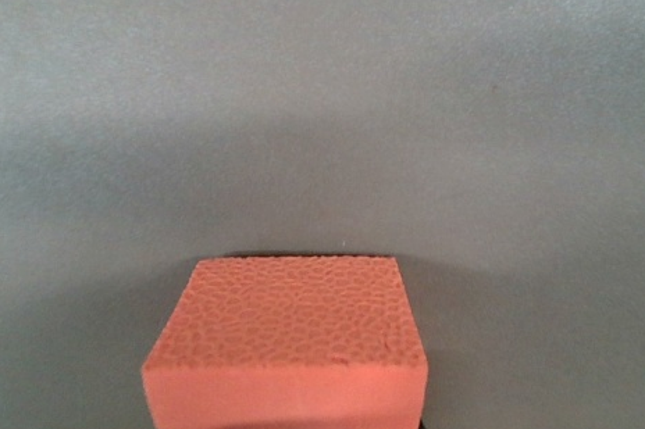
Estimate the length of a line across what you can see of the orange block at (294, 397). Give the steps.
Real size ≈ 5.8 cm
Endpoints: (148, 397), (423, 397)
Size in pixels = 423 - 148 = 275 px
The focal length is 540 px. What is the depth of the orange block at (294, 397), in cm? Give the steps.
Depth = focal length × real size / size in pixels = 540 × 5.8 / 275 = 11.4 cm
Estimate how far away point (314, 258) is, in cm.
16.0
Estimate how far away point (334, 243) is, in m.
0.165
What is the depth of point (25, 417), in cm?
18.8
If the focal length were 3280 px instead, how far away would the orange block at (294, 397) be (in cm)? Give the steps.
Depth = focal length × real size / size in pixels = 3280 × 5.8 / 275 = 69.2 cm
